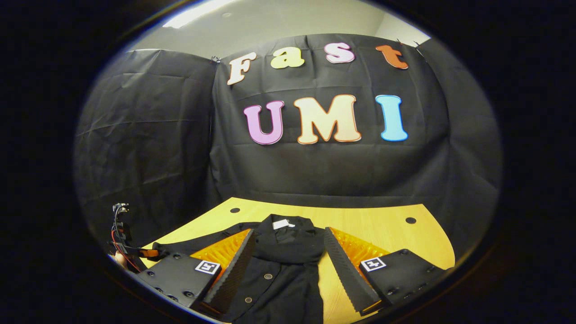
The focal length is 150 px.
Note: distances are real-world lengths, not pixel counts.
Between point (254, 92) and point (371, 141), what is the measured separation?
0.792 metres

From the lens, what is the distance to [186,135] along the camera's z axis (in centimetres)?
80.6

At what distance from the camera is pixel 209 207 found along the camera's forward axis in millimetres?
1048

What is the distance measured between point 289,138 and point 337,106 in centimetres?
36.2

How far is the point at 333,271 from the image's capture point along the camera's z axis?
0.297 m

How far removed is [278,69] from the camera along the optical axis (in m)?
0.722

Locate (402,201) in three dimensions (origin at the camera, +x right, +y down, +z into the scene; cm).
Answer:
(74.3, 18.6, 70.1)

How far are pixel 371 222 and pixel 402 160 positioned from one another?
482 mm

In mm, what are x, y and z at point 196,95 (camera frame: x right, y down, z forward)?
(-654, -681, 805)

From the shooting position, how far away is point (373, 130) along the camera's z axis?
68.3cm

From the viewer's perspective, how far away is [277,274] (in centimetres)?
29.8

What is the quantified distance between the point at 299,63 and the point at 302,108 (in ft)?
1.223

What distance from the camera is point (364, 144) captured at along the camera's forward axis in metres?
0.721

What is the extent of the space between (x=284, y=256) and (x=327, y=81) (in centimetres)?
98.6

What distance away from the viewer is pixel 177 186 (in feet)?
2.519

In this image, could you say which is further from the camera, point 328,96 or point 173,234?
point 328,96

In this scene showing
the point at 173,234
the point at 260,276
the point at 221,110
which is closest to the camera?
the point at 260,276

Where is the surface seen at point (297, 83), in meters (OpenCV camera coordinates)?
(0.082, -0.636, 0.740)

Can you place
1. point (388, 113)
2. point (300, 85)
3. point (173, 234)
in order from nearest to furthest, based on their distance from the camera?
point (173, 234) → point (388, 113) → point (300, 85)

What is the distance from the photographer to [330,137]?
783 mm

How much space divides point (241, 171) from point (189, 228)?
24.02 inches

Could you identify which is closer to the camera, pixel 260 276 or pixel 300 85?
pixel 260 276

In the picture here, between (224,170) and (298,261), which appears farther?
(224,170)
